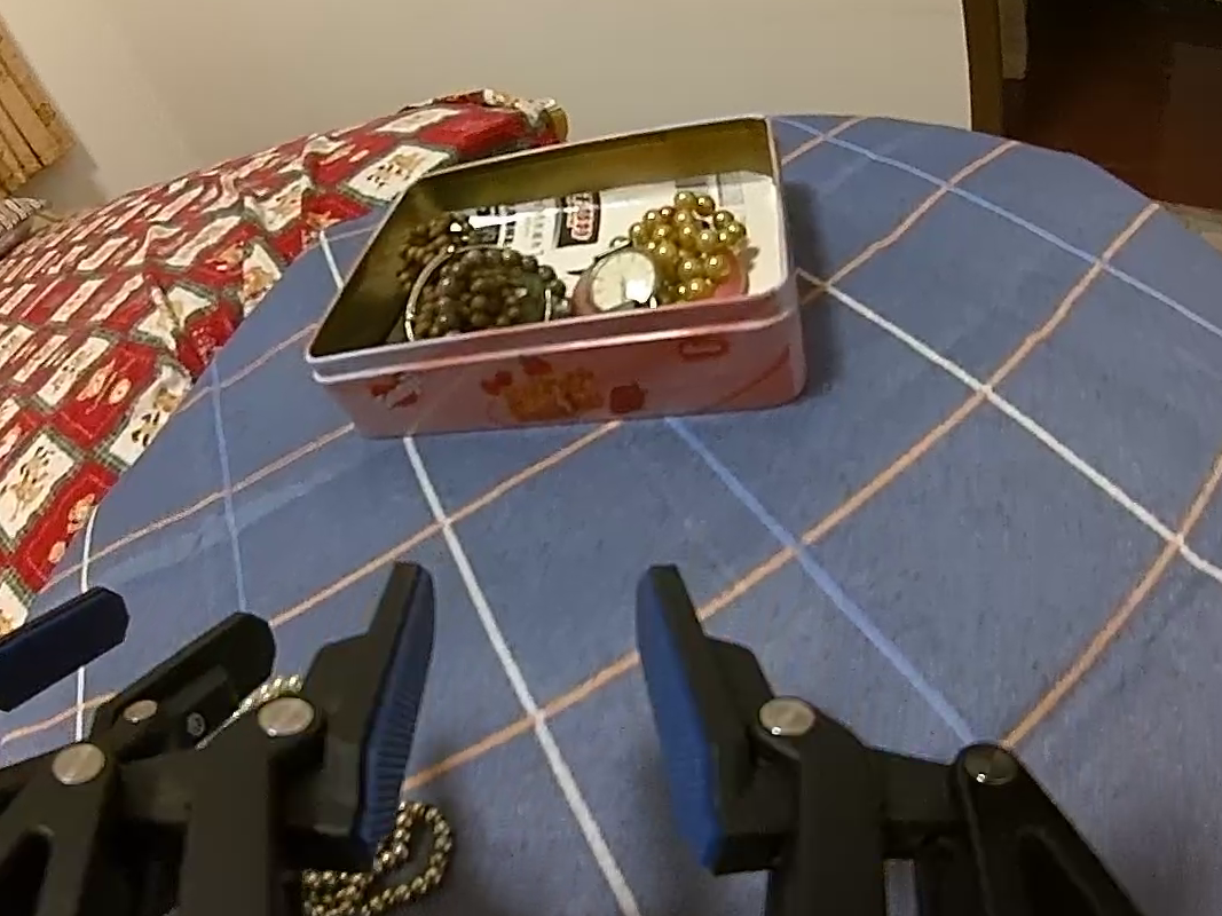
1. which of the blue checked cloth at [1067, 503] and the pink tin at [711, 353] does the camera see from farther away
the pink tin
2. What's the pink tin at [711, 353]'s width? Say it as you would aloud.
two hundred seven millimetres
